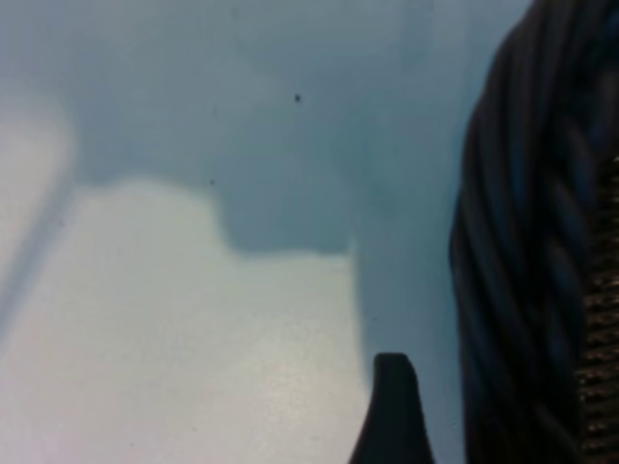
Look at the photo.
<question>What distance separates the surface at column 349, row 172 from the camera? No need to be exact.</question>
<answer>153mm</answer>
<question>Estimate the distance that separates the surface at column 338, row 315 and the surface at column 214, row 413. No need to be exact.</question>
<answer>52mm</answer>
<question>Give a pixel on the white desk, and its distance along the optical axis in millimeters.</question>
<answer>column 193, row 319, 158mm</answer>
